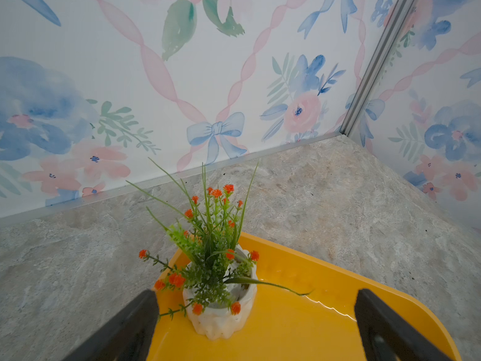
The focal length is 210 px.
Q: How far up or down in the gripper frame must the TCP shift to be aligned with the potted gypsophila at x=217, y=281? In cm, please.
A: For the arm to point straight at the potted gypsophila at x=217, y=281, its up/down shift in the gripper's frame is 7.9 centimeters down.
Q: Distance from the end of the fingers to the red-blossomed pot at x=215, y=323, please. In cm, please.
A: Approximately 17.2 centimeters.
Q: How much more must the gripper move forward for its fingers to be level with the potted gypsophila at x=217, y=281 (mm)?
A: Roughly 71 millimeters ahead of the tips.
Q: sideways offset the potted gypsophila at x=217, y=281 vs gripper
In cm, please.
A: Roughly 3.8 centimeters left for the potted gypsophila at x=217, y=281.
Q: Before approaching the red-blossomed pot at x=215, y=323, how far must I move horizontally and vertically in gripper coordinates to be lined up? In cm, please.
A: The alignment correction needed for the red-blossomed pot at x=215, y=323 in the gripper's own frame is 4.7 centimeters left and 14.8 centimeters down.
